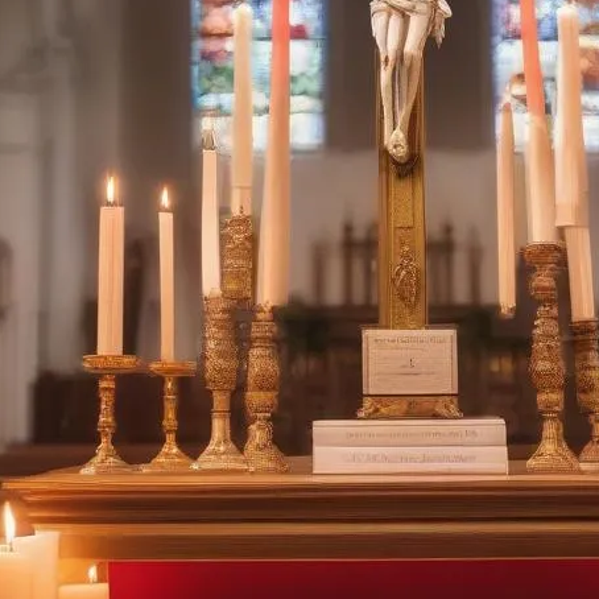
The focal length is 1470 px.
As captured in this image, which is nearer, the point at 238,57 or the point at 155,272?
the point at 238,57

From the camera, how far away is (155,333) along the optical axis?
9903 millimetres

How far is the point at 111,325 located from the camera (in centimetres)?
251

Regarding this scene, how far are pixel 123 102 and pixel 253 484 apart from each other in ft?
26.8

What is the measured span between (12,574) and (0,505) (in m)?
4.13

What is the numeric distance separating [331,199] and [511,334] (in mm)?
1574

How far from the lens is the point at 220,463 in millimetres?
2551

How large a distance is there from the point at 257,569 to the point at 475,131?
26.0 feet

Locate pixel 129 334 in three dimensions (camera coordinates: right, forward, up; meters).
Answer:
(-1.09, 9.61, -0.22)

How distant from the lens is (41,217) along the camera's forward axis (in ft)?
31.6

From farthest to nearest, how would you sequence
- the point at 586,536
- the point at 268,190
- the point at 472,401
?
the point at 472,401 → the point at 268,190 → the point at 586,536

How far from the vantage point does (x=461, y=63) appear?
9.98 meters

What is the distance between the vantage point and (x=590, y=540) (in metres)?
2.10

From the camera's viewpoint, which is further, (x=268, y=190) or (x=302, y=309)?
(x=302, y=309)

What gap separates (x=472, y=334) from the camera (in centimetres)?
915

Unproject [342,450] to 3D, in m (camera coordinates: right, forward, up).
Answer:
(0.07, 2.36, -0.24)

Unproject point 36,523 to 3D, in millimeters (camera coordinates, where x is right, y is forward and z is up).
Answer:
(-386, 2213, -329)

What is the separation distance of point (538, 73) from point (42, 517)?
111 centimetres

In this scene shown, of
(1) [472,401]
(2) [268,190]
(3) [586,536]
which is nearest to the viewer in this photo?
(3) [586,536]

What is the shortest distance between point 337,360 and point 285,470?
22.1ft

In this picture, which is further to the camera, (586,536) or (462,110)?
(462,110)

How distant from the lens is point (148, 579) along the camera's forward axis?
2334 mm

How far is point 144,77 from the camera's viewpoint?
398 inches
